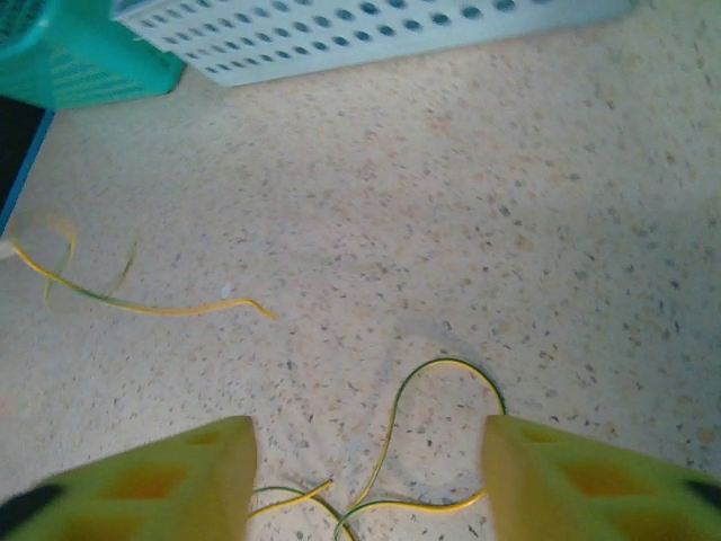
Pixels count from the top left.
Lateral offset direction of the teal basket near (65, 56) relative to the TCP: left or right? Left
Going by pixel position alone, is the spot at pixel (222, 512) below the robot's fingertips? Yes
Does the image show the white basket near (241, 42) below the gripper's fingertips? No
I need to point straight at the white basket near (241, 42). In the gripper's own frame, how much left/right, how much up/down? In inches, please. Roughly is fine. 3 inches to the left, then 3 inches up
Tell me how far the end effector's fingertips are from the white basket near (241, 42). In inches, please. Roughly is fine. Approx. 10 inches
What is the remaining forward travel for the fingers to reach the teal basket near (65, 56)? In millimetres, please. Approx. 290 millimetres
